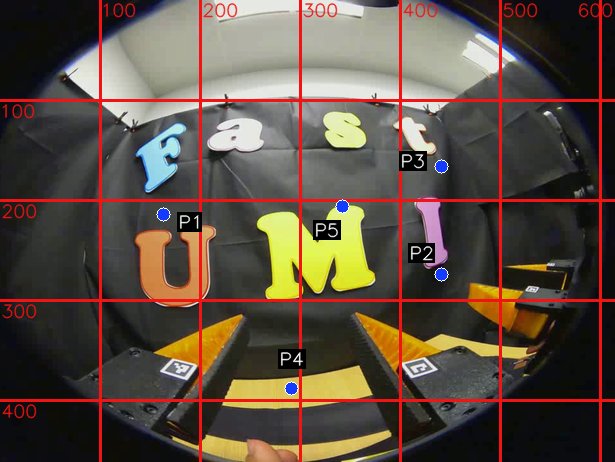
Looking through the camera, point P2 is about 25 inches away.
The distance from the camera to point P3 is 30 inches.
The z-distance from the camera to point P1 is 23 inches.
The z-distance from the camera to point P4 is 18 inches.
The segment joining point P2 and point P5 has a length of 19 inches.
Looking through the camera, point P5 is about 26 inches away.
